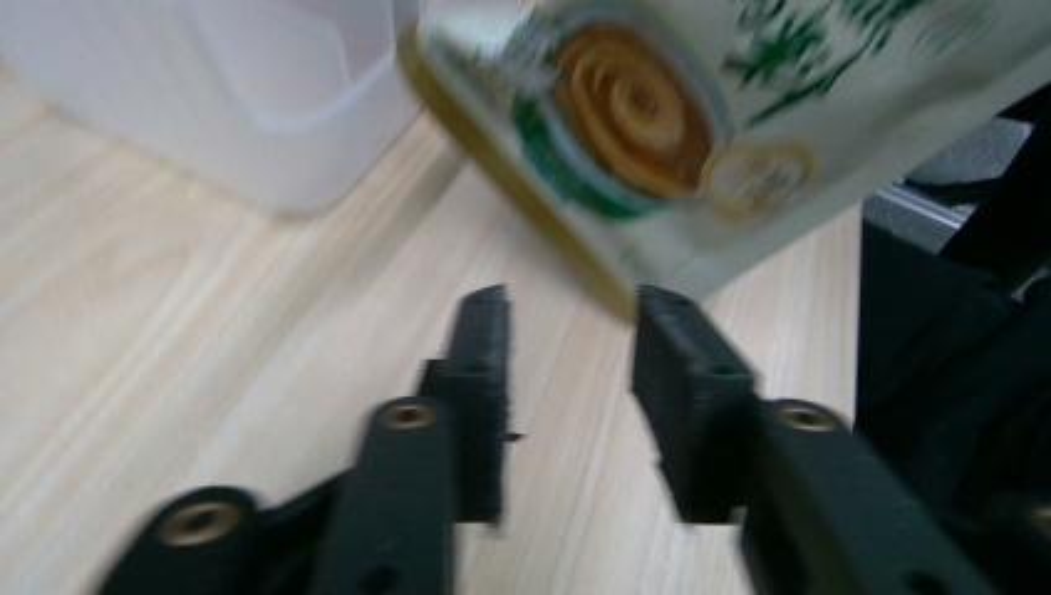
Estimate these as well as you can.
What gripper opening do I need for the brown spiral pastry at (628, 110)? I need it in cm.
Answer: 3.2 cm
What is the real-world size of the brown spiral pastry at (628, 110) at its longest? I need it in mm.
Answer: 55 mm
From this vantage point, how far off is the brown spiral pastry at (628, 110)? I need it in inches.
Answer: 5.9 in
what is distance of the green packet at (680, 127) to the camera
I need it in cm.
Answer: 14.8 cm
